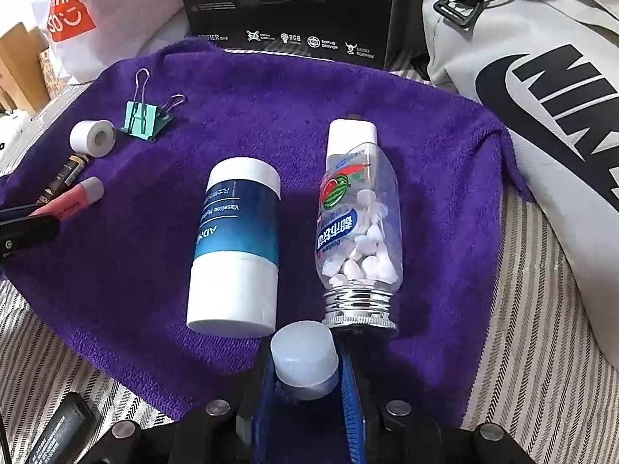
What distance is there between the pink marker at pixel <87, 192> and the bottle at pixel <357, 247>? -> 17.4 centimeters
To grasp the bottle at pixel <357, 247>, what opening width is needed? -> 3.5 centimeters
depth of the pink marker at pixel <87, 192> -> 16.0 centimeters
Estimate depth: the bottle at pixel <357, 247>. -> 11.2 centimeters
